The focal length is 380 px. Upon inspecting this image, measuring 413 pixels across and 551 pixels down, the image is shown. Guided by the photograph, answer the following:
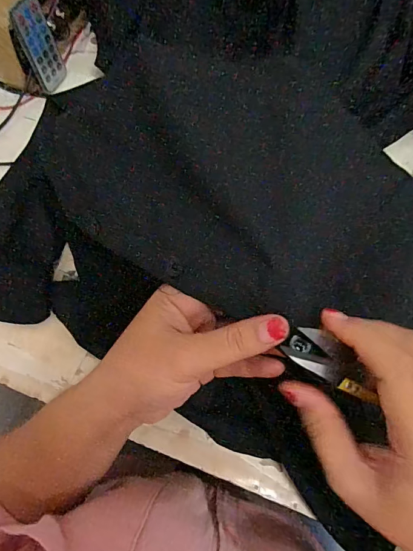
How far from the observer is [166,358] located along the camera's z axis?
0.20 metres

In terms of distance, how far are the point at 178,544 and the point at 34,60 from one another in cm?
46.2

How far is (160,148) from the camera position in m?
0.42

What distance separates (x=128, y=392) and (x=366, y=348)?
0.395ft

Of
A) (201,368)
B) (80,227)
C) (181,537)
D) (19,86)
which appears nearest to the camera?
(201,368)

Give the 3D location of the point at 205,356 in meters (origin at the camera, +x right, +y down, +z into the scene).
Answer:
(-0.002, 0.043, 0.198)

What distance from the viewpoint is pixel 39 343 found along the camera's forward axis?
13.14 inches

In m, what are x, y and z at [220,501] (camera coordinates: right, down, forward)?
(0.010, 0.191, 0.312)

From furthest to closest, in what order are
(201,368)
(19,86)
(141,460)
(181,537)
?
(19,86) → (141,460) → (181,537) → (201,368)

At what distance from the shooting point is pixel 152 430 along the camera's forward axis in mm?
308

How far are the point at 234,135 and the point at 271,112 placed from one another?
0.04 m

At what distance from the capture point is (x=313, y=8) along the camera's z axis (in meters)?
0.43

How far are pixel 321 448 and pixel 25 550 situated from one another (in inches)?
6.96

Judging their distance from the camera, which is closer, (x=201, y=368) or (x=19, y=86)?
(x=201, y=368)

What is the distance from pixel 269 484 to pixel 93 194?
30.6cm

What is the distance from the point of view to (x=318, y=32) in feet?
1.45

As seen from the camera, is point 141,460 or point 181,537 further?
point 141,460

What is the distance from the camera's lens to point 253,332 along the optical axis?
205mm

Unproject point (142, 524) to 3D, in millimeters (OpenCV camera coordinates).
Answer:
(-39, 151, 218)

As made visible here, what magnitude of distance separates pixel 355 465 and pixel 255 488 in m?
0.13

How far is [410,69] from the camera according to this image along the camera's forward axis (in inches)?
16.63

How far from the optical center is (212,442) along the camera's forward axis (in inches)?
12.31

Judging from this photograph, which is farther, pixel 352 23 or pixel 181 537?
pixel 352 23
